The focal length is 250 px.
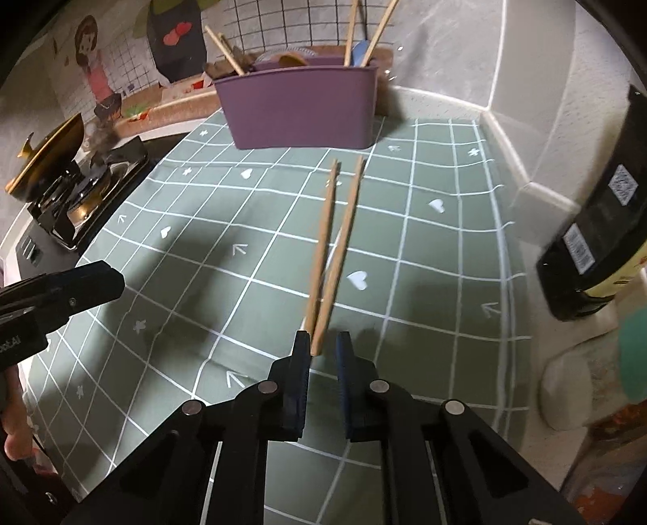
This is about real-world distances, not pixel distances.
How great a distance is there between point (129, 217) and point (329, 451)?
32.3 centimetres

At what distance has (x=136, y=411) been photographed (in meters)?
0.12

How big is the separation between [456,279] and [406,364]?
0.247ft

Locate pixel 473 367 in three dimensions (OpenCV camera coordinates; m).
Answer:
(0.095, 0.059, 0.127)

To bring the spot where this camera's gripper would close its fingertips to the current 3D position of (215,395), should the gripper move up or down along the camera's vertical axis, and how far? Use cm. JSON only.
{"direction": "down", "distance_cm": 3.8}

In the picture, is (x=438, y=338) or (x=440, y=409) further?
(x=438, y=338)

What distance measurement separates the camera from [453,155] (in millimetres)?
239

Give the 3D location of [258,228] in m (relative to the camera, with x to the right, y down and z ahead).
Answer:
(-0.054, -0.039, 0.205)

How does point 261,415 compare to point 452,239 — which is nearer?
point 261,415

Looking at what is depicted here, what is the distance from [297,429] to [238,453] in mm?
21

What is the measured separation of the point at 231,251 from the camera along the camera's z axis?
19.4cm

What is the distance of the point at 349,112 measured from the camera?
22.6 centimetres

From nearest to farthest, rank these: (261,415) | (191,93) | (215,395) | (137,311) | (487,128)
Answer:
(261,415) → (215,395) → (137,311) → (487,128) → (191,93)

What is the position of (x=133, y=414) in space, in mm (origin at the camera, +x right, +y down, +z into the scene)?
(-137, 102, 119)

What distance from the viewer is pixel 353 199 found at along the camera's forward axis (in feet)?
0.70

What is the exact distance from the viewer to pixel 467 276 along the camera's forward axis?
0.537 feet

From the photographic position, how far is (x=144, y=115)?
16.06 inches

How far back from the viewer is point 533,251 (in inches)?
6.83

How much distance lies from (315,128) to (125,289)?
0.865 ft

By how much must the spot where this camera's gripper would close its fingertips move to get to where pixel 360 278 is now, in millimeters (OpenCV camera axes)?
(25, -33, 43)

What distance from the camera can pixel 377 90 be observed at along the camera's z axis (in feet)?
0.93

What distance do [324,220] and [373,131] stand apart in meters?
0.18

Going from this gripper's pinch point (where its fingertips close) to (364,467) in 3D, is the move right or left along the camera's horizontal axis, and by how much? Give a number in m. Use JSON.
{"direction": "right", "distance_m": 0.021}

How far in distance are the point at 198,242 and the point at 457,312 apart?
218 mm

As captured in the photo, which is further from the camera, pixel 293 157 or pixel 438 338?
pixel 293 157

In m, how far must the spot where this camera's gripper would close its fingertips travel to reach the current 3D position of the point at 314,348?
0.02

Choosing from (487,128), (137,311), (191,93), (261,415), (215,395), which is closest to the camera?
(261,415)
